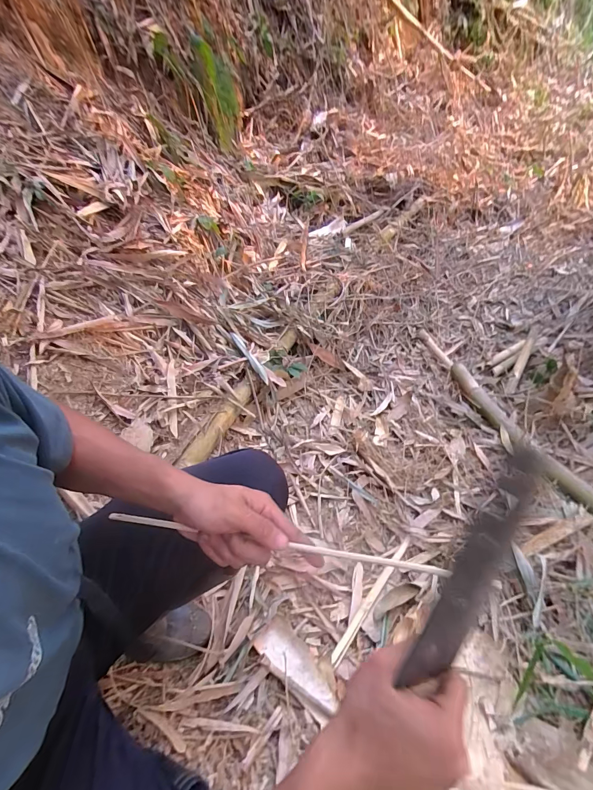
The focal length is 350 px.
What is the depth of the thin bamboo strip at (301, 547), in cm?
35.5
